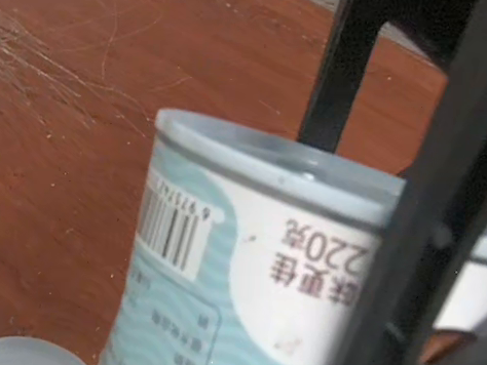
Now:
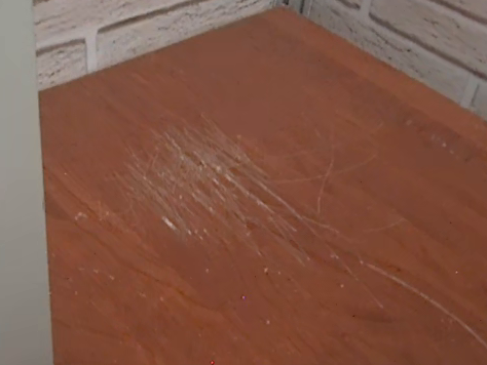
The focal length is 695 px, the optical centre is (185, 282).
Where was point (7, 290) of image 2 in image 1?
out of view
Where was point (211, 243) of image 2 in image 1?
out of view
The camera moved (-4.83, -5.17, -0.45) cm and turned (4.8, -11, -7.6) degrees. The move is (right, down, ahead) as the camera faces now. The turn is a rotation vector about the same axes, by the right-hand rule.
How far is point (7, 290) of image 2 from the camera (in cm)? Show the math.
Match in image 1: out of view, so can't triangulate
Depth by eye ≈ 31.3 cm
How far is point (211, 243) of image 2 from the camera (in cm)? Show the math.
Match in image 1: out of view, so can't triangulate
Depth by eye ≈ 51.8 cm
